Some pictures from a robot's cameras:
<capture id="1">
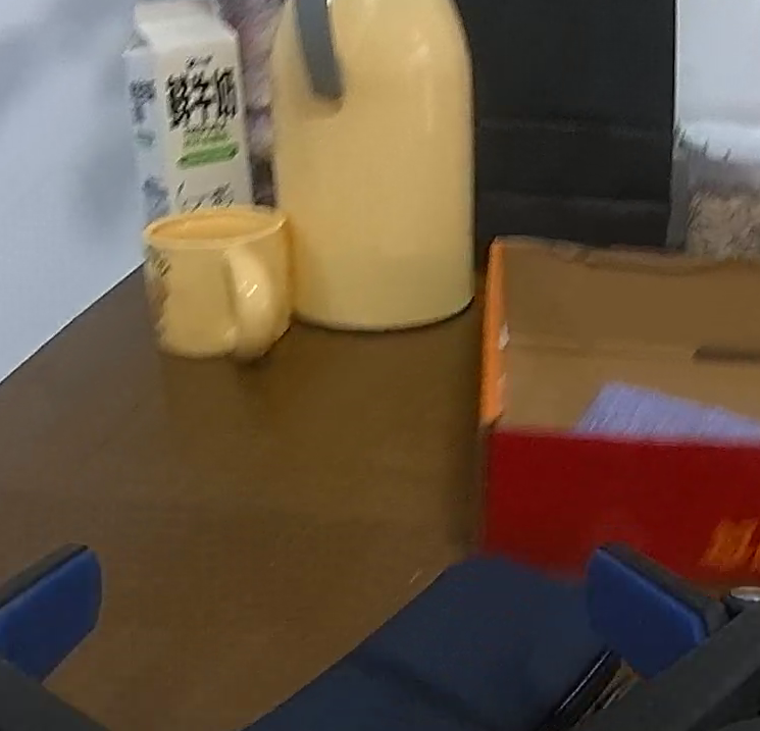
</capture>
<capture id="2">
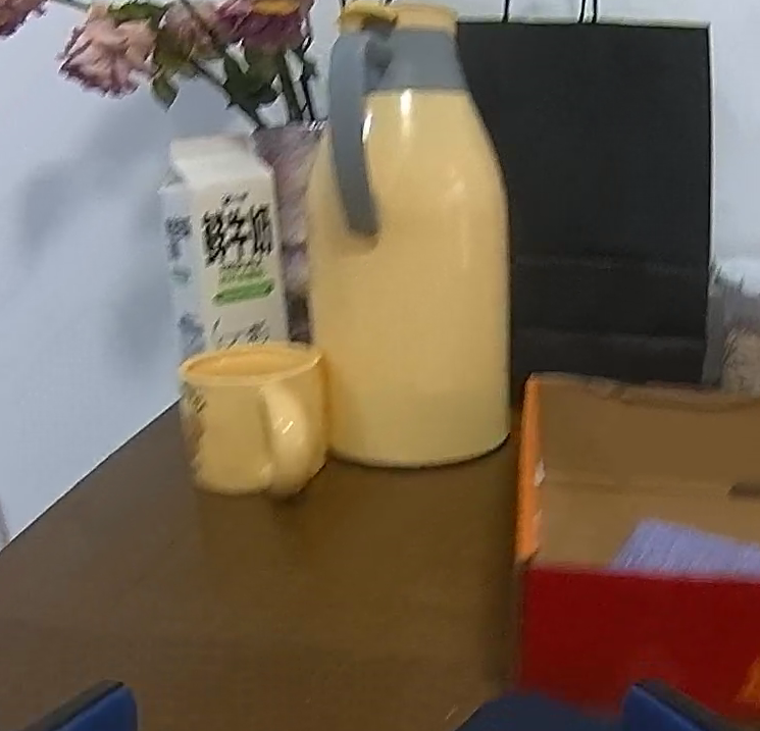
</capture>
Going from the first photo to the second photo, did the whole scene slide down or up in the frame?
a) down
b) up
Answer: a
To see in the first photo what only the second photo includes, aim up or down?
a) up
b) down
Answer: a
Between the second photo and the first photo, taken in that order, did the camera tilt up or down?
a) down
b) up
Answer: a
